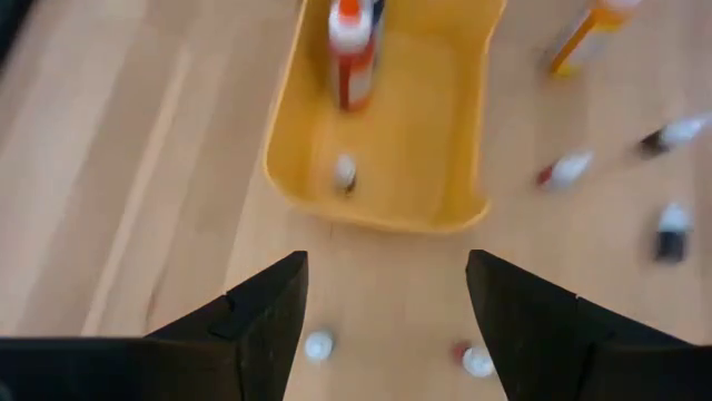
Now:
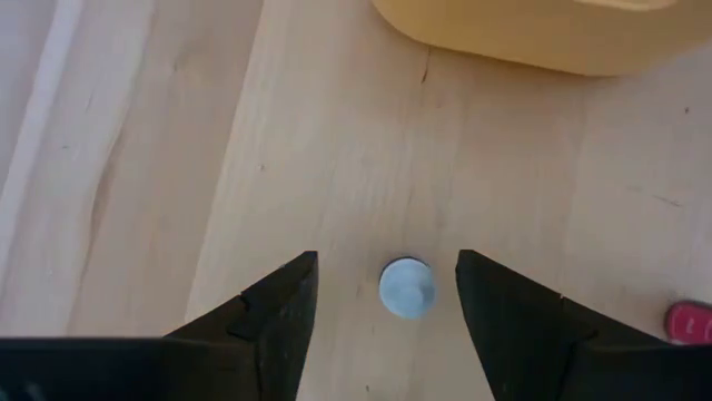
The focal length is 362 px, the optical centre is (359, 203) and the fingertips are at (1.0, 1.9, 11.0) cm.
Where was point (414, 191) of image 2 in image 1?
[326, 297]
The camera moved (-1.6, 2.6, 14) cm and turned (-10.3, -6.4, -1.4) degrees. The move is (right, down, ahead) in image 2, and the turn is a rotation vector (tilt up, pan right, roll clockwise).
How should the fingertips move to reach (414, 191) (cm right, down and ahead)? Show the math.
In image 1: (326, 297)
Lens distortion: small
Without the rotation = (326, 297) rotated by (10.3, 6.4, 1.4) degrees = (366, 229)
Parallax in x = 366 - 414 = -48 px
Pixels from centre = 366 - 359 = 7 px
Depth = (focal length · move right - pixels from centre · move ahead) / parallax = (362 · (-1.6) - 7 · 14) / (-48) = (-579.2 - 98) / (-48) = -677.2 / (-48) = 14.1 cm
Right of the camera = (x - centre x) · depth / focal length = (414 - 359) · 14.1 / 362 = 2.1 cm
Down from the camera = (y - centre y) · depth / focal length = (191 - 203) · 14.1 / 362 = -0.5 cm
Offset = (right, down, depth) - fingertips = (2.1, -0.5, 14.1) - (1.0, 1.9, 11.0) = (1.1, -2.4, 3.1) cm
Would closing now pinch that exact spot? no
